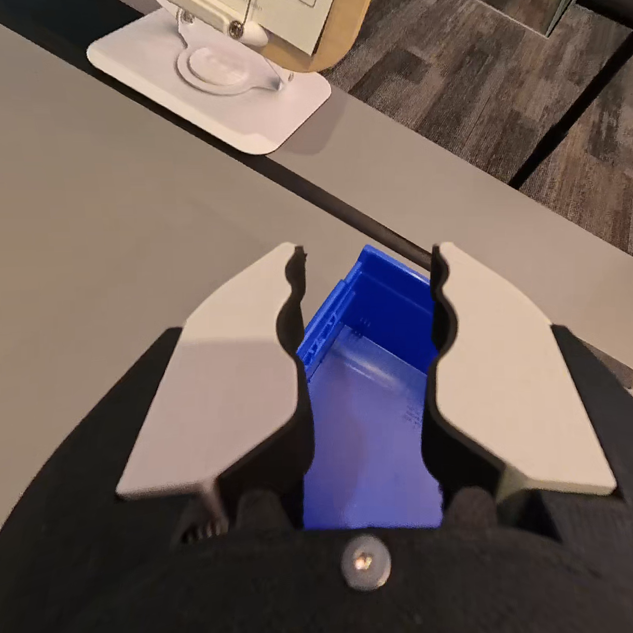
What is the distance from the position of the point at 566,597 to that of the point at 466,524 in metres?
0.014

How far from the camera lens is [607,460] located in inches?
2.48

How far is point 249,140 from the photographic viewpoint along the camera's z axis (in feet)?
1.416

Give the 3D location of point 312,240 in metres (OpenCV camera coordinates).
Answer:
(0.001, -0.077, 0.399)

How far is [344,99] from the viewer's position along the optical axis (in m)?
0.487

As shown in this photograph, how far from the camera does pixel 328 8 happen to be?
0.891 ft

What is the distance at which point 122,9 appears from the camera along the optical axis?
48.7 centimetres

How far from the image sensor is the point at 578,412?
0.230 feet

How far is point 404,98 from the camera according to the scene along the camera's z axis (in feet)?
5.256

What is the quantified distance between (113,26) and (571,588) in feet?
2.007

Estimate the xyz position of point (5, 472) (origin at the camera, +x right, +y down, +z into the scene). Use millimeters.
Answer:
(-184, 90, 298)

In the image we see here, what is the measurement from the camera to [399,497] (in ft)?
1.047

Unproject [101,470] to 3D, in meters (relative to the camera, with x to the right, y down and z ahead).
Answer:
(-0.032, 0.023, 0.073)

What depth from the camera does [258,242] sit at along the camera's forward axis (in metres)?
0.389
